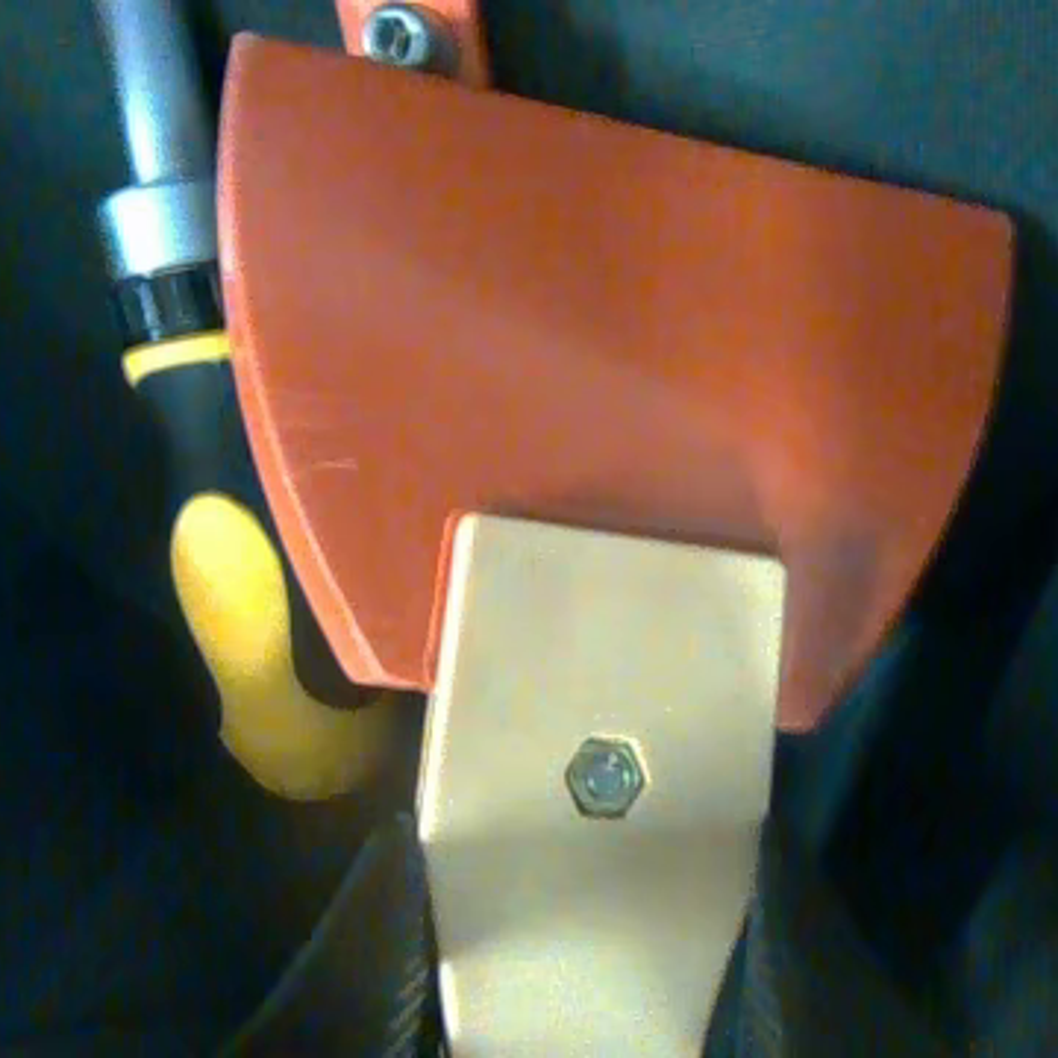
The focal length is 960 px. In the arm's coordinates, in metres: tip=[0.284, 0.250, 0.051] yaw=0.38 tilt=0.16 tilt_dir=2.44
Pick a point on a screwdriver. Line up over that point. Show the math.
Screwdriver: at (304, 721)
Spot straight below the gripper: (583, 875)
Offset right in the picture ≈ -0.040 m
Offset up in the picture ≈ 0.000 m
Picture right, in the arm's axes = (cos(yaw), sin(yaw)) = (cos(0.38), sin(0.38)) = (0.929, 0.371)
Picture up, in the arm's axes = (-sin(yaw), cos(yaw)) = (-0.371, 0.929)
Move = offset right · picture right + offset up · picture up = -0.040 · (0.929, 0.371) + 0.000 · (-0.371, 0.929) = (-0.037, -0.015) m
Goal = tip + move = (0.284, 0.250) + (-0.037, -0.015) = (0.247, 0.235) m
Length of the move = √((-0.037)² + (-0.015)²) = 0.040 m
Lined up before moving (within 0.02 m)? 0.040 ≥ 0.02, so no
